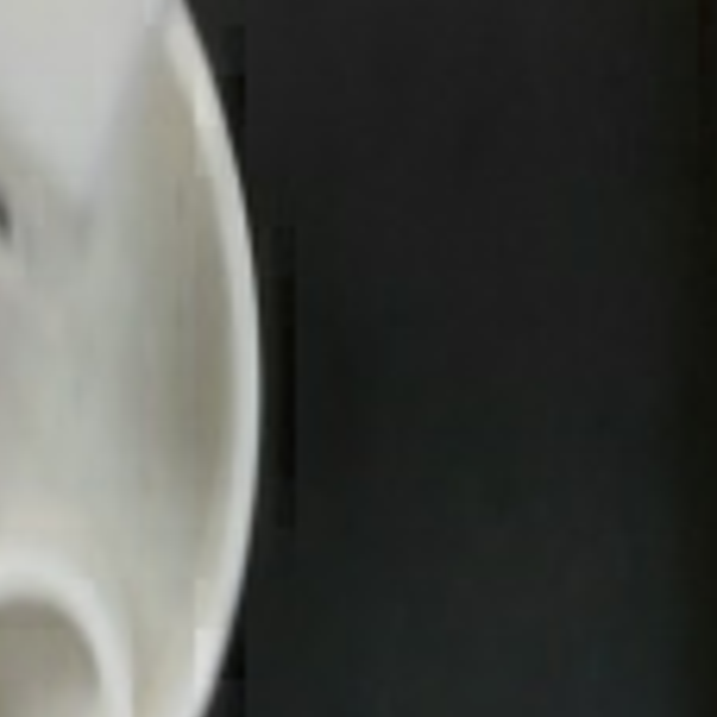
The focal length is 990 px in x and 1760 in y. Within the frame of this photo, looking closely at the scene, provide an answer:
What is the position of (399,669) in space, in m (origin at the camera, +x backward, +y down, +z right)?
(-0.180, 0.032, 0.007)

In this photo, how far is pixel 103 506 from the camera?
0.539ft

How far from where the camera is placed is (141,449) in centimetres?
16.5

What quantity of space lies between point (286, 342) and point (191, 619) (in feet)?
0.111

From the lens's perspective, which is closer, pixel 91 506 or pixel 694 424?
pixel 91 506

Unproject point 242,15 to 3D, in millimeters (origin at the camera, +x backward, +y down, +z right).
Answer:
(-167, -32, -19)

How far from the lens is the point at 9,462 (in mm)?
162

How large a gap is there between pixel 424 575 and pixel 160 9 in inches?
4.47

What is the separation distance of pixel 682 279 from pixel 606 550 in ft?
0.098

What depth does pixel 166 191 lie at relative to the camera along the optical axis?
159mm

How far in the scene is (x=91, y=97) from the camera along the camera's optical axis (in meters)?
0.074

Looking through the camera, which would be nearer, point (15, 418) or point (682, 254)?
point (15, 418)

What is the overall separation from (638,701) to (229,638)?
3.00 inches

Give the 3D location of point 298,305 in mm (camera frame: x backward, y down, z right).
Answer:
(-172, -5, -10)

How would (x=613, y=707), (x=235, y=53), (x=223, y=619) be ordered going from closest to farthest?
(x=223, y=619), (x=235, y=53), (x=613, y=707)

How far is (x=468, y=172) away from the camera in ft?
0.577

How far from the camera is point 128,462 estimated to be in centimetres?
16.5

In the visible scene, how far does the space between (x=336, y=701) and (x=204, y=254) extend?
0.054m

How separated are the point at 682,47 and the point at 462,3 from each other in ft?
0.128

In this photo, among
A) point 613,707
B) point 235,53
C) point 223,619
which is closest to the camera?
point 223,619

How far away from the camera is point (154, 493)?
0.541ft

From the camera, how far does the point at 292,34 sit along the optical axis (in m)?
0.168
